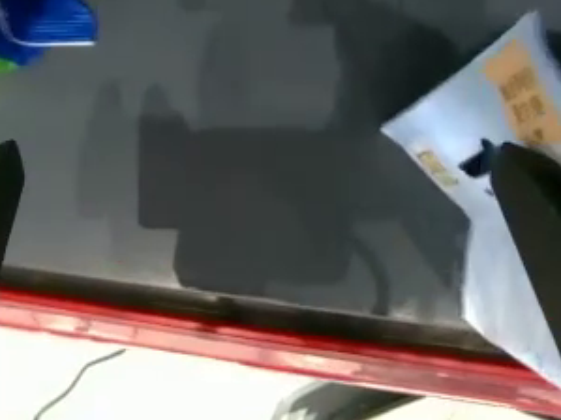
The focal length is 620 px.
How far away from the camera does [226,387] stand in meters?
1.072

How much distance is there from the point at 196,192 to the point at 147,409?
979 millimetres

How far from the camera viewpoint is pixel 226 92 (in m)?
0.201

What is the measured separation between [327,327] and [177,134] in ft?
0.264

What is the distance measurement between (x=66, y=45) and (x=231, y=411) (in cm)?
97.1

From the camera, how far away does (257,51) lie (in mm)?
202

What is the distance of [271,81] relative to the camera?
0.663 feet

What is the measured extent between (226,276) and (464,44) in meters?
0.108

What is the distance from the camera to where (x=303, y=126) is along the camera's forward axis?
0.202m

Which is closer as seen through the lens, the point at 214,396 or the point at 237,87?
the point at 237,87

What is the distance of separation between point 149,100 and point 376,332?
0.350ft

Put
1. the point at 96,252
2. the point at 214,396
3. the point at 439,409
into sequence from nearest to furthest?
the point at 96,252 < the point at 439,409 < the point at 214,396

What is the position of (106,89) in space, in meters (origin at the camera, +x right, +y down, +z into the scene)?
(-0.059, -0.041, 0.200)

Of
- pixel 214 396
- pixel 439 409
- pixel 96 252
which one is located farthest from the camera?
pixel 214 396

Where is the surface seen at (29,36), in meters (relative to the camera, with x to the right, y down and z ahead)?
(-0.085, -0.059, 0.197)

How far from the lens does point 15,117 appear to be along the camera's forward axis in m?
0.199

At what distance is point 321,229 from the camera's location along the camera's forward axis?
0.659ft

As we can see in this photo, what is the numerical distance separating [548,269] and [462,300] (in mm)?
90

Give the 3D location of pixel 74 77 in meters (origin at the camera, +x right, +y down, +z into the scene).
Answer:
(-0.070, -0.045, 0.200)

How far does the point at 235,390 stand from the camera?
1.078m

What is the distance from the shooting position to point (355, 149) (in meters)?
0.202

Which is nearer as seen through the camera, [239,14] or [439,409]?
[239,14]

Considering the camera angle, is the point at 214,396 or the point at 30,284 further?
the point at 214,396
